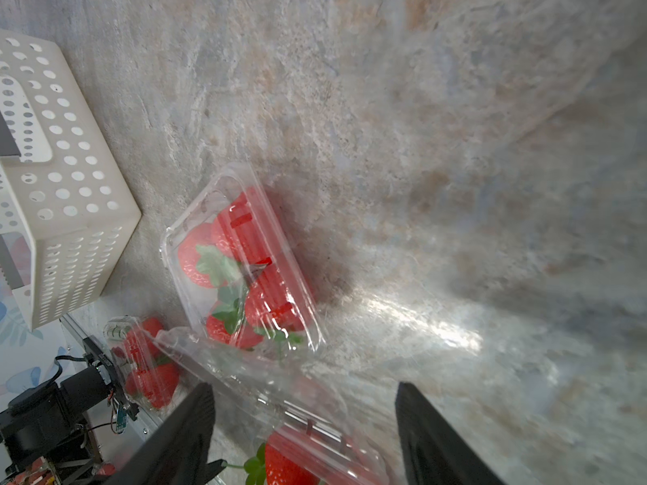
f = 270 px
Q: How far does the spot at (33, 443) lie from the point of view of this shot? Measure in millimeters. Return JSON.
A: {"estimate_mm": 360}
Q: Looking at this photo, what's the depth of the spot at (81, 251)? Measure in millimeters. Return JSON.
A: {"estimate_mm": 243}
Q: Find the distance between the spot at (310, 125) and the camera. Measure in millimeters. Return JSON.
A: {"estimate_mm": 138}
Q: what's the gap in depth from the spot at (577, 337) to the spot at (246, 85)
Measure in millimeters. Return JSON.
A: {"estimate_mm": 49}
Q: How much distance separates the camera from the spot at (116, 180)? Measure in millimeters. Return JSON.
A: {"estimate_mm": 252}
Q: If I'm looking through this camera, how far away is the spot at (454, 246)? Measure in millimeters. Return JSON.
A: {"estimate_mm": 117}
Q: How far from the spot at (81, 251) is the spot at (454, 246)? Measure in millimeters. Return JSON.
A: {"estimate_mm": 308}
